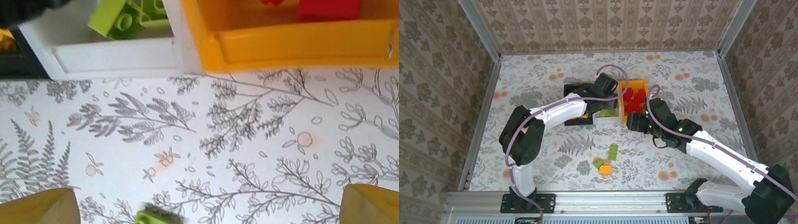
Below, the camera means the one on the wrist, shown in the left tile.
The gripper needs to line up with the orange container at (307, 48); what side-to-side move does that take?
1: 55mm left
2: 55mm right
2

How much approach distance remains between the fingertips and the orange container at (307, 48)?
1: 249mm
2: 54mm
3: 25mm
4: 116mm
4

